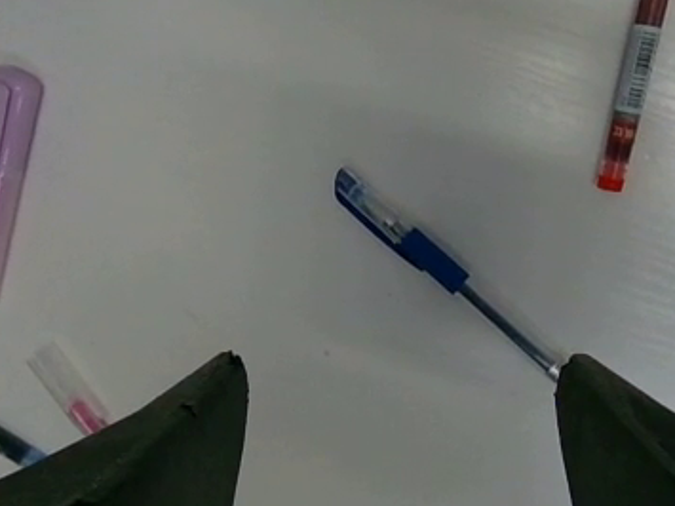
how much further forward from the fingertips to the blue pen @ (438, 263)
Give it in m. approx. 0.110 m
Need to know: does aligning with the blue pen @ (438, 263) require a leftward move of the jaws? nope
